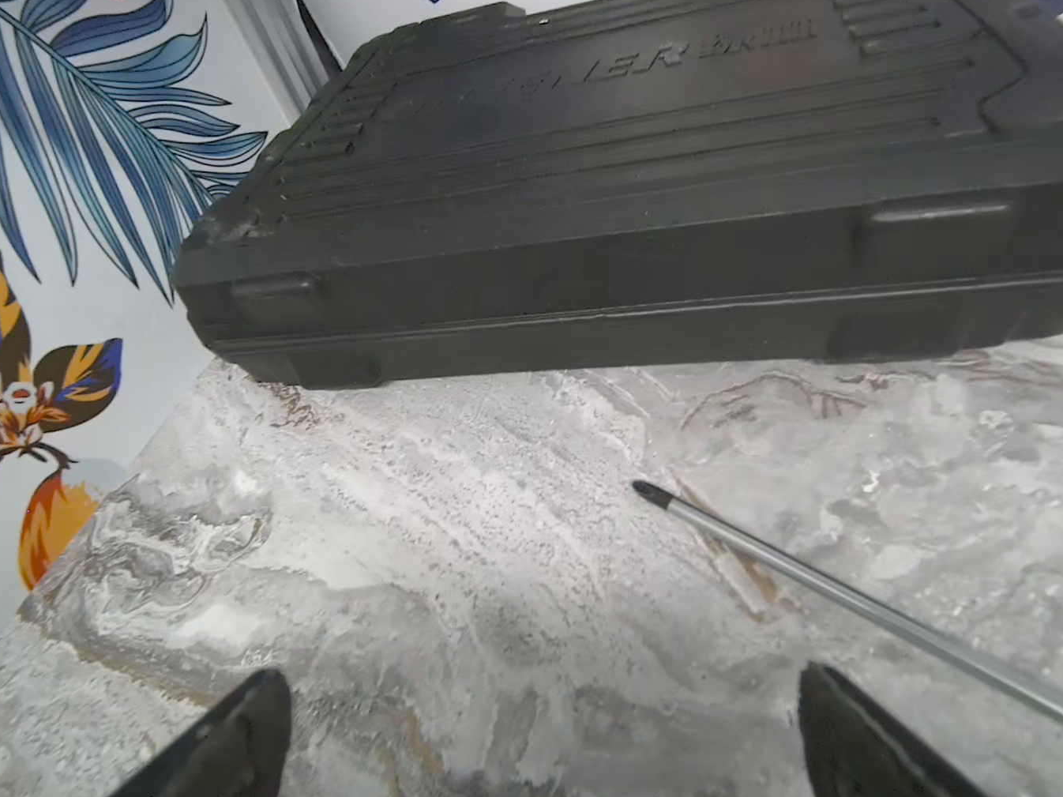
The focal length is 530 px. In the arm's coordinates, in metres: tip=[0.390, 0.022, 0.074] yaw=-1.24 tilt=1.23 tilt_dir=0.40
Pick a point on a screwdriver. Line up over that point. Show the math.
Screwdriver: pixel (867, 608)
Spot straight below the gripper: (600, 779)
Gap right in the image ≈ 0.081 m
Gap up in the image ≈ 0.035 m
Image right, in the arm's axes = (cos(yaw), sin(yaw)) = (cos(-1.24), sin(-1.24)) = (0.325, -0.946)
Image up, in the arm's axes = (-sin(yaw), cos(yaw)) = (0.946, 0.325)
Move = gap right · image right + gap up · image up = 0.081 · (0.325, -0.946) + 0.035 · (0.946, 0.325) = (0.059, -0.065) m
New position = tip + move = (0.390, 0.022) + (0.059, -0.065) = (0.449, -0.043) m
Length of the move = √(0.059² + (-0.065)²) = 0.088 m
Lined up before the move (within 0.02 m)? 0.088 ≥ 0.02, so no
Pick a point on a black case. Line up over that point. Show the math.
Black case: pixel (663, 197)
Spot straight below the gripper: (600, 779)
Gap right in the image ≈ 0.043 m
Gap up in the image ≈ 0.138 m
Image right, in the arm's axes = (cos(yaw), sin(yaw)) = (cos(-1.24), sin(-1.24)) = (0.325, -0.946)
Image up, in the arm's axes = (-sin(yaw), cos(yaw)) = (0.946, 0.325)
Move = gap right · image right + gap up · image up = 0.043 · (0.325, -0.946) + 0.138 · (0.946, 0.325) = (0.145, 0.004) m
New position = tip + move = (0.390, 0.022) + (0.145, 0.004) = (0.535, 0.026) m
Length of the move = √(0.145² + 0.004²) = 0.145 m
Lined up before the move (within 0.02 m)? 0.145 ≥ 0.02, so no
